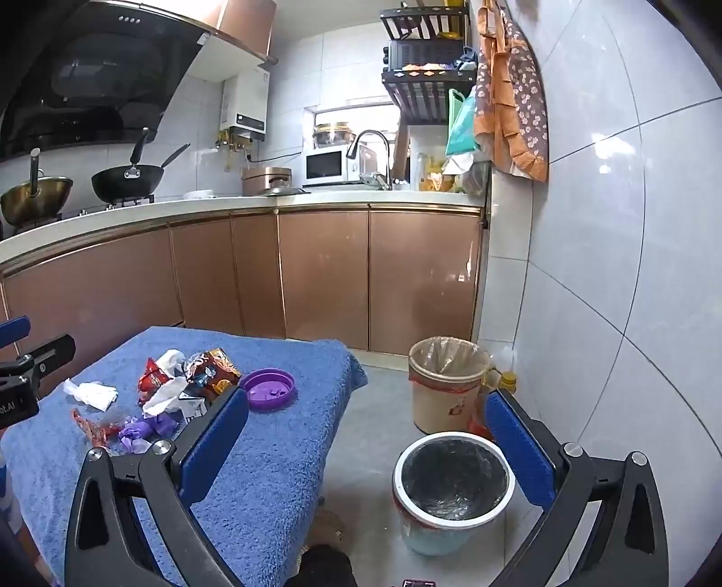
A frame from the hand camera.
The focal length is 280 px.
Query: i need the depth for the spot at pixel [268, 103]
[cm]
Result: 153.1 centimeters
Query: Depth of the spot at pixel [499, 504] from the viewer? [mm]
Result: 367 millimeters
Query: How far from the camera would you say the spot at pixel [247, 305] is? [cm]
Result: 108.9 centimeters
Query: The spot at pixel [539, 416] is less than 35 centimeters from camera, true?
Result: no
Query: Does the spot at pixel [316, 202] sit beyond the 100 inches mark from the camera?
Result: no
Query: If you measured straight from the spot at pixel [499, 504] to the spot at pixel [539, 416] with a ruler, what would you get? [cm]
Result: 25.6 centimeters
